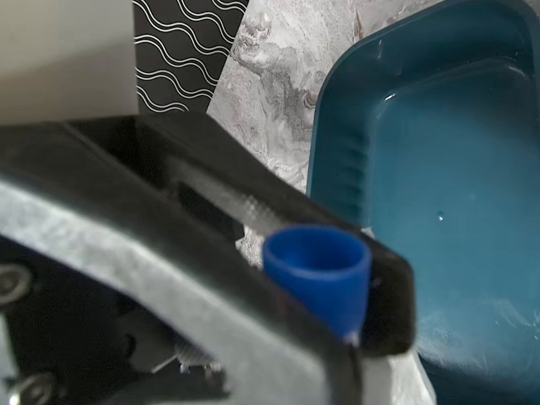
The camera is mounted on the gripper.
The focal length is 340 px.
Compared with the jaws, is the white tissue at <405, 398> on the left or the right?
right

